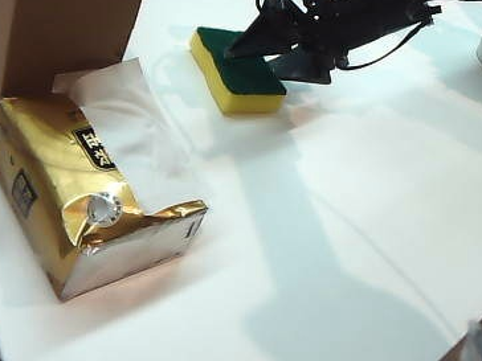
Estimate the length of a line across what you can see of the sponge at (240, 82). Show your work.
Actual size ≈ 11.4 cm
Edges: (200, 28), (262, 112)
Size in the image = √((262 - 200)² + (112 - 28)²) = 104 px
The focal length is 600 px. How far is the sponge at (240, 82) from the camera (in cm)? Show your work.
Depth = focal length × actual size / size in the image = 600 × 11.4 / 104 = 65.8 cm
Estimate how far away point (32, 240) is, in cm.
40.3
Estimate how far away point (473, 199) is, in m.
0.689
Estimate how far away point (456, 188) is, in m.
0.690
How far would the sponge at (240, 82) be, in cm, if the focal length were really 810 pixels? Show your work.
Depth = focal length × actual size / size in the image = 810 × 11.4 / 104 = 88.8 cm
